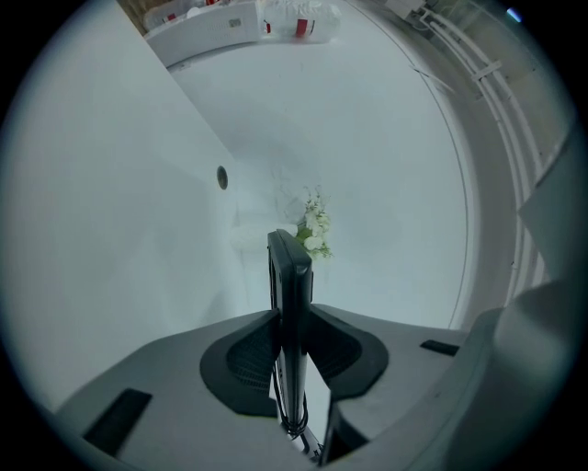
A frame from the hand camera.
d(the surface at (394,132), the keyboard seen at (293,294)): 0.859 meters
d(the surface at (358,295), the surface at (298,111)): 0.825 meters
d(the surface at (359,237), the surface at (243,243)): 0.428 meters
d(the surface at (310,336), the surface at (355,123)): 0.744 meters
